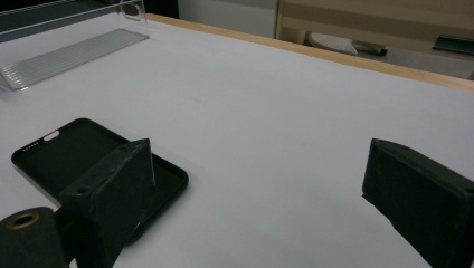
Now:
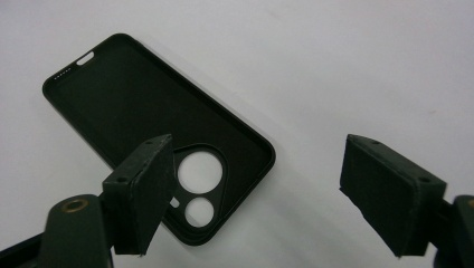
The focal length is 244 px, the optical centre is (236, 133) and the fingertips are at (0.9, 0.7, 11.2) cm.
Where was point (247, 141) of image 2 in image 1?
[168, 174]
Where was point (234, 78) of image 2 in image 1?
[164, 138]
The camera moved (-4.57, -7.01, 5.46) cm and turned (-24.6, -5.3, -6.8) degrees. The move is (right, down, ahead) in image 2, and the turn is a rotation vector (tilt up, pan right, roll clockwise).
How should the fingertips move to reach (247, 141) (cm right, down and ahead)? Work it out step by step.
Same point in image 1: (168, 174)
Lens distortion: small
Without the rotation = (168, 174) rotated by (24.6, 5.3, 6.8) degrees = (192, 61)
Disparity in y = 61 - 141 = -80 px
Pixels from centre = 61 - 133 = -72 px
Depth = (focal length * move down - pixels from centre * move ahead) / disparity = (244 * (-7.01) - (-72) * 5.46) / (-80) = (-1710.44 - (-393.12)) / (-80) = -1317.32 / (-80) = 16.5 cm
Right of the camera = (x - centre x) * depth / focal length = (247 - 236) * 16.5 / 244 = 0.7 cm
Down from the camera = (y - centre y) * depth / focal length = (141 - 133) * 16.5 / 244 = 0.5 cm
From the fingertips = (right, down, depth) - fingertips = (0.7, 0.5, 16.5) - (0.9, 0.7, 11.2) = (-0.2, -0.2, 5.3) cm
Would closing now pinch that exact spot? no
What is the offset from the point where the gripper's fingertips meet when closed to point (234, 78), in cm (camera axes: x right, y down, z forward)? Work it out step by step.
Same point in image 1: (164, 138)
Lens distortion: small
Without the rotation = (164, 138) rotated by (24.6, 5.3, 6.8) degrees = (189, 20)
Disparity in y = 20 - 78 = -58 px
Pixels from centre = 20 - 133 = -113 px
Depth = (focal length * move down - pixels from centre * move ahead) / disparity = (244 * (-7.01) - (-113) * 5.46) / (-58) = (-1710.44 - (-616.98)) / (-58) = -1093.46 / (-58) = 18.9 cm
Right of the camera = (x - centre x) * depth / focal length = (234 - 236) * 18.9 / 244 = -0.2 cm
Down from the camera = (y - centre y) * depth / focal length = (78 - 133) * 18.9 / 244 = -4.3 cm
From the fingertips = (right, down, depth) - fingertips = (-0.2, -4.3, 18.9) - (0.9, 0.7, 11.2) = (-1.1, -5.0, 7.7) cm
Would closing now pinch that exact spot? no
